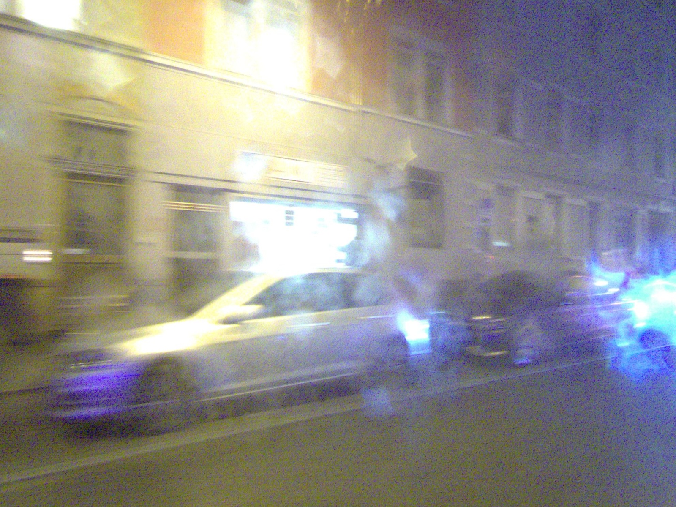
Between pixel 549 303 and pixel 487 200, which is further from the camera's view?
pixel 487 200

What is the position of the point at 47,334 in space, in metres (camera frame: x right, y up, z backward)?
(-4.74, -1.27, -6.72)

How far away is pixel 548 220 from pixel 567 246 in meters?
1.24

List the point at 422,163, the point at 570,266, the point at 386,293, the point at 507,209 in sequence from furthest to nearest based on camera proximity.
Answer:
the point at 570,266
the point at 507,209
the point at 422,163
the point at 386,293

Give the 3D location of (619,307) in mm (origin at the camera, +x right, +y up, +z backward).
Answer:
(5150, -957, -7677)

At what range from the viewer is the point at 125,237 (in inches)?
309

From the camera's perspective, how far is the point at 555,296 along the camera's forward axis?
6.86 metres

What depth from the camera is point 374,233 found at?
10.5 m

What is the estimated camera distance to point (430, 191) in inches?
537

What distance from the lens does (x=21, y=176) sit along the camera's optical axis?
271 inches

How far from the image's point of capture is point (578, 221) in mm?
15669

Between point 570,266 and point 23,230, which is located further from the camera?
point 570,266

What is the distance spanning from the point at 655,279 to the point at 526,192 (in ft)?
14.2

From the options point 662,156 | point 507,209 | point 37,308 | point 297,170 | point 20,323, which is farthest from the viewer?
point 662,156

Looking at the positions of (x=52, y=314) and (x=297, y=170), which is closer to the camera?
(x=52, y=314)

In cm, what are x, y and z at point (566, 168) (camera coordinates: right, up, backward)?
(827, 294, -1520)

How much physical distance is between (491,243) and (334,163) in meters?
5.98

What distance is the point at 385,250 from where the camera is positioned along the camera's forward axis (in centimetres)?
1070

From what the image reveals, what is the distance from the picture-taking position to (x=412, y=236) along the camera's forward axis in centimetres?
1182

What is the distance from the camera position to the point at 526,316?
6.32 meters

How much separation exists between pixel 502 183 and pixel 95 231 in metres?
11.5

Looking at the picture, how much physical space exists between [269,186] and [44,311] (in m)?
4.75

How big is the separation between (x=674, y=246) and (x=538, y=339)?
18.7 meters
